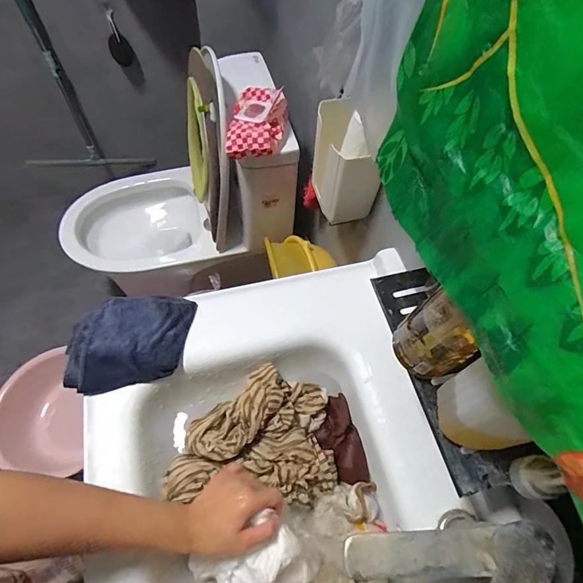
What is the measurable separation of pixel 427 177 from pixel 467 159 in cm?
3.7

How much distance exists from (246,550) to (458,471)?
253 millimetres

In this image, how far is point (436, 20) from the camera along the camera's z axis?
0.209 meters

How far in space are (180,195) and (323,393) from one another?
3.060 feet

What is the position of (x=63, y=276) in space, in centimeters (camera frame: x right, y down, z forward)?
(-82.7, -5.6, 140.9)

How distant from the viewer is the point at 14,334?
56.15 inches

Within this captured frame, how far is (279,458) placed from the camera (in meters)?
0.542

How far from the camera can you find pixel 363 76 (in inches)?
11.64

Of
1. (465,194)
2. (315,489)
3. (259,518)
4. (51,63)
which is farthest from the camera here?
(51,63)

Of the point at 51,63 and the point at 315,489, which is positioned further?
the point at 51,63

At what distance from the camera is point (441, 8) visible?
0.672 feet

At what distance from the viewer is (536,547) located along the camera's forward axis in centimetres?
32.4

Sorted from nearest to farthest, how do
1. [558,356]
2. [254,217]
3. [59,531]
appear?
1. [558,356]
2. [59,531]
3. [254,217]

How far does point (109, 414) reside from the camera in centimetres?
52.5

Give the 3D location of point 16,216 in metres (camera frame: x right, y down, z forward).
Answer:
(-1.060, -0.290, 1.492)

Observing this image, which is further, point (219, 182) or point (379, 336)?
point (219, 182)

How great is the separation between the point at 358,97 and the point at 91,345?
472mm

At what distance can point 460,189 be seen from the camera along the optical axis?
217 millimetres

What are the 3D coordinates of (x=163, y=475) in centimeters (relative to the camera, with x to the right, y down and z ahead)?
(-17.5, 25.2, 53.5)

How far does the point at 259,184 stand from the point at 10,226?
1.148 metres

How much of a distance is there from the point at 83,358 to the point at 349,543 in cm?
40.7

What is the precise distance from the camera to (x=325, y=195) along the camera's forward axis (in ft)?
2.240

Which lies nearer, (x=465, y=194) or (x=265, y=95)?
(x=465, y=194)
